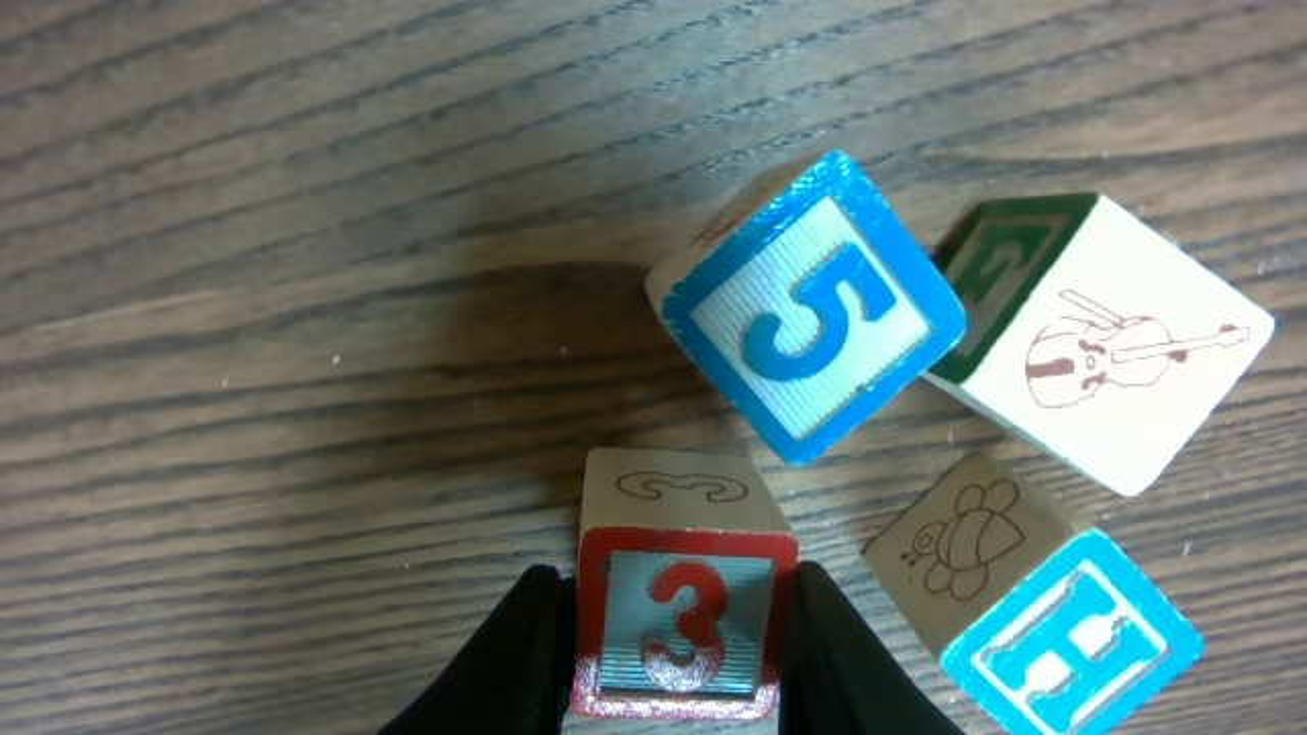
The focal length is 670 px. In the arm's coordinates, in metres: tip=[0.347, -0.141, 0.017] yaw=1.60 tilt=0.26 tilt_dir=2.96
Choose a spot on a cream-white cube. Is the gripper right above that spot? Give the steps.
Cream-white cube: at (1114, 339)
Where the gripper would land: (649, 603)
Offset right in the picture ≈ 0.060 m
Offset up in the picture ≈ 0.039 m
Picture right, in the arm's axes = (cos(yaw), sin(yaw)) = (cos(1.60), sin(1.60)) = (-0.029, 1.000)
Picture up, in the arm's axes = (-sin(yaw), cos(yaw)) = (-1.000, -0.029)
Move = offset right × picture right + offset up × picture up = 0.060 × (-0.029, 1.000) + 0.039 × (-1.000, -0.029) = (-0.041, 0.059) m
Goal = tip + move = (0.347, -0.141) + (-0.041, 0.059) = (0.306, -0.082) m
Distance to move = √((-0.041)² + 0.059²) = 0.072 m
Lined up (within 0.02 m)? 0.072 ≥ 0.02, so no
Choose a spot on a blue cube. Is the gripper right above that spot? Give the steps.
Blue cube: at (805, 303)
Where the gripper would land: (649, 603)
Offset right in the picture ≈ 0.018 m
Offset up in the picture ≈ 0.043 m
Picture right, in the arm's axes = (cos(yaw), sin(yaw)) = (cos(1.60), sin(1.60)) = (-0.029, 1.000)
Picture up, in the arm's axes = (-sin(yaw), cos(yaw)) = (-1.000, -0.029)
Move = offset right × picture right + offset up × picture up = 0.018 × (-0.029, 1.000) + 0.043 × (-1.000, -0.029) = (-0.044, 0.017) m
Goal = tip + move = (0.347, -0.141) + (-0.044, 0.017) = (0.303, -0.124) m
Distance to move = √((-0.044)² + 0.017²) = 0.047 m
Lined up (within 0.02 m)? 0.047 ≥ 0.02, so no
